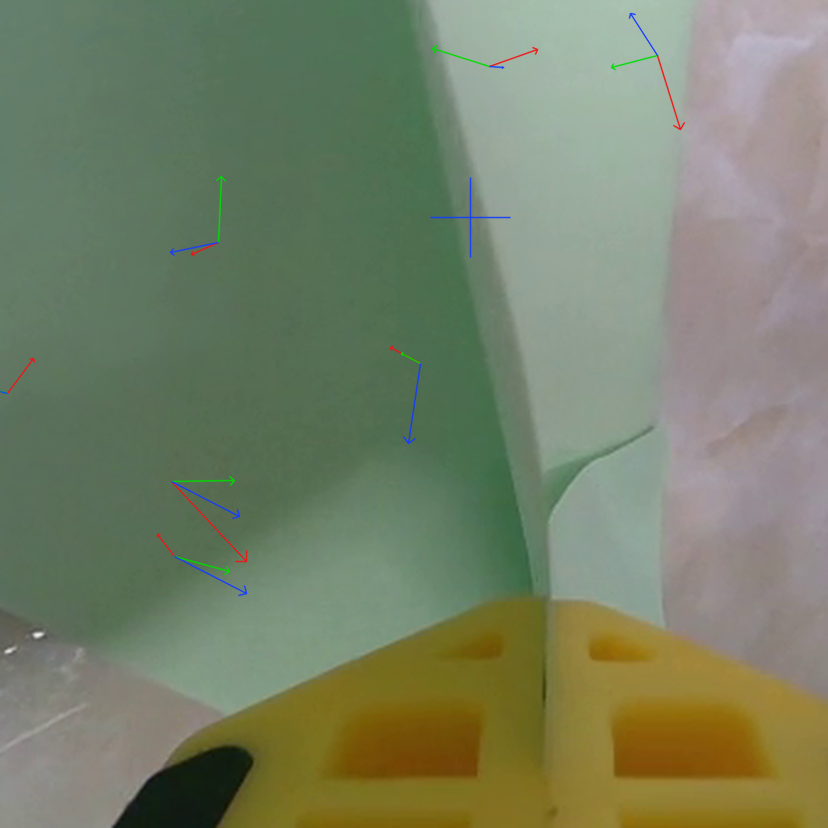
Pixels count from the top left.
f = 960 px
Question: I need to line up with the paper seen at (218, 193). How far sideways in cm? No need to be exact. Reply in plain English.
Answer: The left-right offset of the paper seen at (218, 193) with respect to the end effector is 3 centimetres to the left.

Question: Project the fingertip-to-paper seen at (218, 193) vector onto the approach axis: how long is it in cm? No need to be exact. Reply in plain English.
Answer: Depth-wise, along the approach, the paper seen at (218, 193) lies in front of the fingers by 2 centimetres.

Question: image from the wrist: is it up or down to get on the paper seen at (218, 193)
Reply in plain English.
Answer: Seen from the hand camera, aiming at the paper seen at (218, 193) calls for a shift up.

